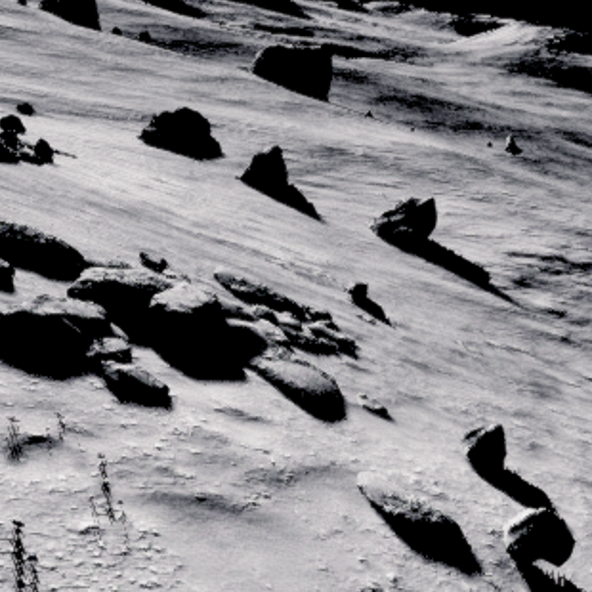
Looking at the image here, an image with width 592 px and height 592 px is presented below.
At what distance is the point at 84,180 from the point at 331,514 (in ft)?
51.8

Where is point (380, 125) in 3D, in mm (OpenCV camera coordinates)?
(10016, -19211, 75659)

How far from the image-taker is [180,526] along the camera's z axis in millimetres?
4310

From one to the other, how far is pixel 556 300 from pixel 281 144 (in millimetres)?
29506

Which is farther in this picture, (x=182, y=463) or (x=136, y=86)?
(x=136, y=86)

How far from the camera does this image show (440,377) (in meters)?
12.2

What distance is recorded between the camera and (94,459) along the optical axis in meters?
4.79

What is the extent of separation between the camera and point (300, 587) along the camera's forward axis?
4150 mm

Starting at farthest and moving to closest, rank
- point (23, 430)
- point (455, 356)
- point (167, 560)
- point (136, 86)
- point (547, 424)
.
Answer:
point (136, 86), point (455, 356), point (547, 424), point (23, 430), point (167, 560)

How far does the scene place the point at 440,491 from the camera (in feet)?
21.9

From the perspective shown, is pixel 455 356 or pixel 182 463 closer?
pixel 182 463

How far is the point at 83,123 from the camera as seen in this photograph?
4380 cm

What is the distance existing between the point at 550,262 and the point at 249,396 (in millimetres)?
28254

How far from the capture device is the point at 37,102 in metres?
48.6

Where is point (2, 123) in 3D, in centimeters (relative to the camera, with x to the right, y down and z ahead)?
(-1379, -784, 3079)

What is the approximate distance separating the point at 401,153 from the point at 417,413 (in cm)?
4837

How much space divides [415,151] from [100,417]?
56102mm

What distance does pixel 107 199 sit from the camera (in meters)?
16.6

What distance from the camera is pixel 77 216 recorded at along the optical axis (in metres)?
13.3

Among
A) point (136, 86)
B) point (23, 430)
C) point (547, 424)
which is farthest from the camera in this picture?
point (136, 86)

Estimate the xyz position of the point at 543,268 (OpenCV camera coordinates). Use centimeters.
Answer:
(1216, -116, 3049)

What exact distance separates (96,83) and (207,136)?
23.7 m

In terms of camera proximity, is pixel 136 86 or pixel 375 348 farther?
pixel 136 86
